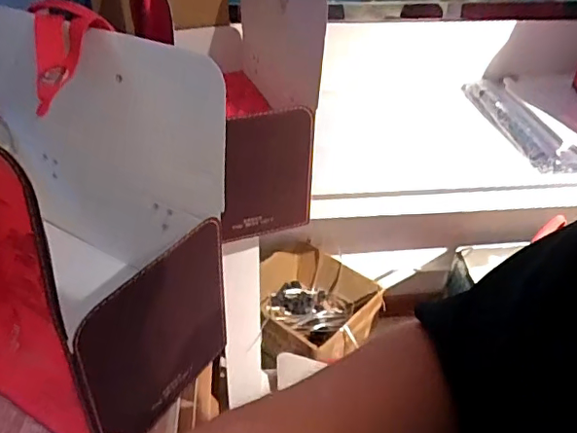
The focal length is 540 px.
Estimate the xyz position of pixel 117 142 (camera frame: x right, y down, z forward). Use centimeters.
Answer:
(-19.3, -8.3, 60.5)

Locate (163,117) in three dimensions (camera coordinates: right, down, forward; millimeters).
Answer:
(-125, -100, 539)

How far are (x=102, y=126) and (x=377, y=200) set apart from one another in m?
0.61

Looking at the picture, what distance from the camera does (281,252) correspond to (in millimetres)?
1571

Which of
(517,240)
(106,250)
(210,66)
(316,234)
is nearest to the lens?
(210,66)

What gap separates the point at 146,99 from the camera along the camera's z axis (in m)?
0.54

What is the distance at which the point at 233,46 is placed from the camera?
994 mm

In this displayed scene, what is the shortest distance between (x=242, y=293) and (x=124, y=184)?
55.9 centimetres

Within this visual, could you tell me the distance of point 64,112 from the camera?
1.965ft

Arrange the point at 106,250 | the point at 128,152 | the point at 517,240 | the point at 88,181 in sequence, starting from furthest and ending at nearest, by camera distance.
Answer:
the point at 517,240 > the point at 106,250 > the point at 88,181 > the point at 128,152

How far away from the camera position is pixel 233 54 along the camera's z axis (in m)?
1.01

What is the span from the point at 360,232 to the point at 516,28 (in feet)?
2.21

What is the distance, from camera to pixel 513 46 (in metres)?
1.34

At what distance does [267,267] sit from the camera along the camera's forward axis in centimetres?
157.9

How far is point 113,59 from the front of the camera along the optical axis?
525 mm

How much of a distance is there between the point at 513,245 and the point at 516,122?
701 millimetres

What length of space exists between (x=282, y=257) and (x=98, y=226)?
908 millimetres

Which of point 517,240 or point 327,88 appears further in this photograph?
point 517,240

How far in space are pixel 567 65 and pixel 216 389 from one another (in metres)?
1.29

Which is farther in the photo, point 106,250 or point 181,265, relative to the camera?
point 106,250

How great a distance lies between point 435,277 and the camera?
179.1 cm

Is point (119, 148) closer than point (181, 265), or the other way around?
point (181, 265)

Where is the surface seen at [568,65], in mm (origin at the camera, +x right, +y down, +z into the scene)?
(750, -404, 1429)
